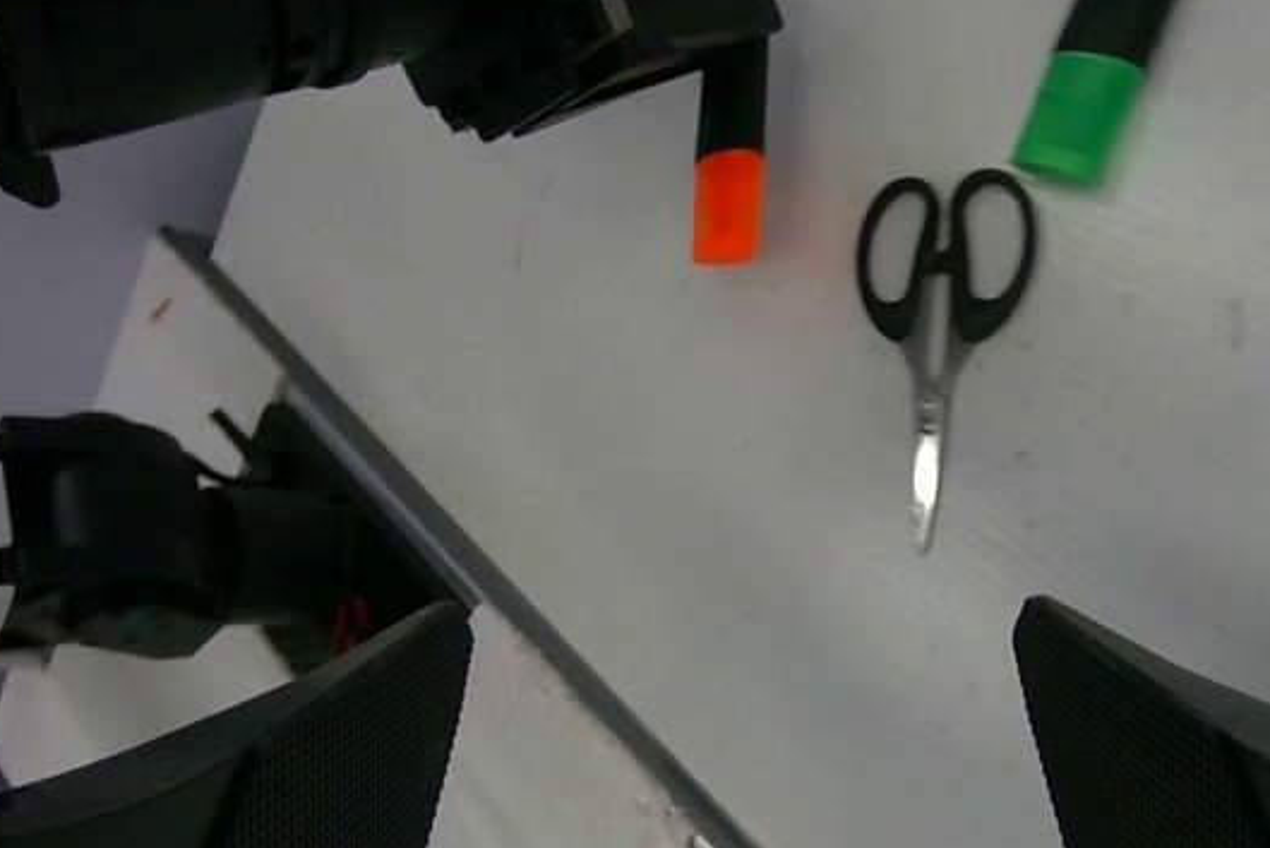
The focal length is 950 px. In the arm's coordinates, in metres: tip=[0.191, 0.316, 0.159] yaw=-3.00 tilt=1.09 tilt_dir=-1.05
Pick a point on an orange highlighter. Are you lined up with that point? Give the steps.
Orange highlighter: pixel (735, 80)
Spot straight below the gripper: (1046, 585)
Gap right in the picture ~ -0.081 m
Gap up in the picture ~ 0.157 m
Picture right, in the arm's axes = (cos(yaw), sin(yaw)) = (cos(-3.00), sin(-3.00)) = (-0.990, -0.141)
Picture up, in the arm's axes = (-sin(yaw), cos(yaw)) = (0.141, -0.990)
Move = gap right * picture right + gap up * picture up = -0.081 * (-0.990, -0.141) + 0.157 * (0.141, -0.990) = (0.102, -0.144) m
Goal = tip + move = (0.191, 0.316) + (0.102, -0.144) = (0.293, 0.172) m
Distance to move = sqrt(0.102**2 + (-0.144)**2) = 0.176 m
Lined up (within 0.02 m)? 0.176 >= 0.02, so no
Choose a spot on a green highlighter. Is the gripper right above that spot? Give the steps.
Green highlighter: pixel (1112, 27)
Spot straight below the gripper: (1046, 585)
Gap right in the picture ~ 0.027 m
Gap up in the picture ~ 0.150 m
Picture right, in the arm's axes = (cos(yaw), sin(yaw)) = (cos(-3.00), sin(-3.00)) = (-0.990, -0.141)
Picture up, in the arm's axes = (-sin(yaw), cos(yaw)) = (0.141, -0.990)
Move = gap right * picture right + gap up * picture up = 0.027 * (-0.990, -0.141) + 0.150 * (0.141, -0.990) = (-0.006, -0.152) m
Goal = tip + move = (0.191, 0.316) + (-0.006, -0.152) = (0.185, 0.164) m
Distance to move = sqrt((-0.006)**2 + (-0.152)**2) = 0.152 m
Lined up (within 0.02 m)? 0.152 >= 0.02, so no
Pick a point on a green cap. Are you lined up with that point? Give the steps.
Green cap: pixel (1086, 97)
Spot straight below the gripper: (1046, 585)
Gap right in the picture ~ 0.020 m
Gap up in the picture ~ 0.133 m
Picture right, in the arm's axes = (cos(yaw), sin(yaw)) = (cos(-3.00), sin(-3.00)) = (-0.990, -0.141)
Picture up, in the arm's axes = (-sin(yaw), cos(yaw)) = (0.141, -0.990)
Move = gap right * picture right + gap up * picture up = 0.020 * (-0.990, -0.141) + 0.133 * (0.141, -0.990) = (-0.001, -0.134) m
Goal = tip + move = (0.191, 0.316) + (-0.001, -0.134) = (0.190, 0.182) m
Distance to move = sqrt((-0.001)**2 + (-0.134)**2) = 0.134 m
Lined up (within 0.02 m)? 0.134 >= 0.02, so no
